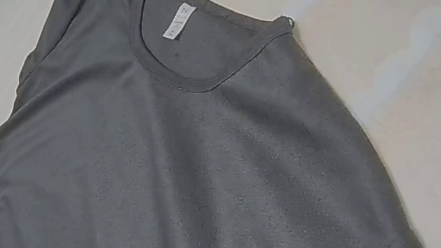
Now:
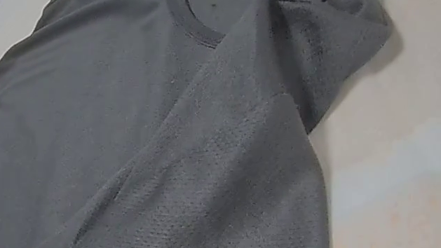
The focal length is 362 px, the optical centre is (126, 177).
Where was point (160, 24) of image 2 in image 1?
[138, 78]
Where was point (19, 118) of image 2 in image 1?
[36, 187]
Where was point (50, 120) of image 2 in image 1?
[69, 180]
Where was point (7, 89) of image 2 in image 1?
[8, 167]
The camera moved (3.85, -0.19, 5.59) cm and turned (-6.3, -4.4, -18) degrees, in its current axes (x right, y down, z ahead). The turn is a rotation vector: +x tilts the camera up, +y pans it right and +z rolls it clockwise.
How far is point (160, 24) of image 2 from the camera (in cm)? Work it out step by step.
In image 1: (138, 78)
Lens distortion: too large to triangulate
Estimated depth ≈ 22.1 cm
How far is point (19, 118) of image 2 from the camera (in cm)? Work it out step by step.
In image 1: (36, 187)
Lens distortion: small
With the camera's turn undone = (36, 187) rotated by (6.3, 4.4, 18) degrees = (72, 124)
Parallax in x = 72 - 19 = 53 px
Pixels from centre = 72 - 126 = -54 px
Depth = (focal length · move right - pixels from centre · move ahead) / parallax = (362 · 3.85 - (-54) · 5.59) / 53 = (1393.7 - (-301.86)) / 53 = 1695.56 / 53 = 32.0 cm
